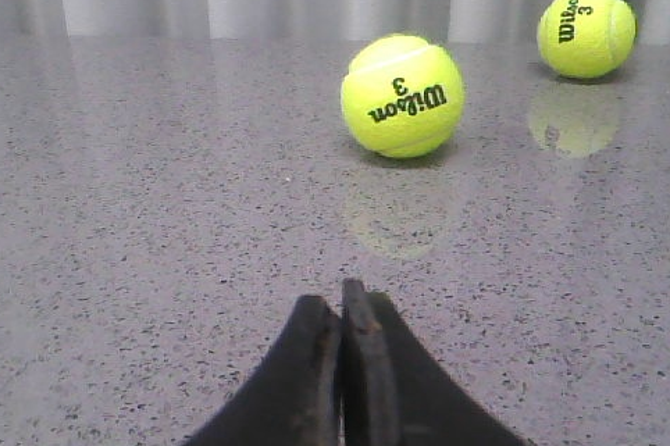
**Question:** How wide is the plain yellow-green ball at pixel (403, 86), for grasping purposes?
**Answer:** The real width of the plain yellow-green ball at pixel (403, 86) is roughly 6.6 centimetres.

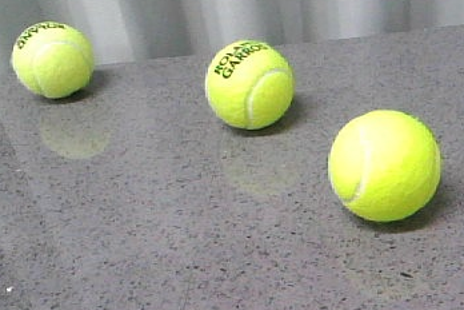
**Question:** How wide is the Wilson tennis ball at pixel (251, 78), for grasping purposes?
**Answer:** The real width of the Wilson tennis ball at pixel (251, 78) is roughly 6.6 centimetres.

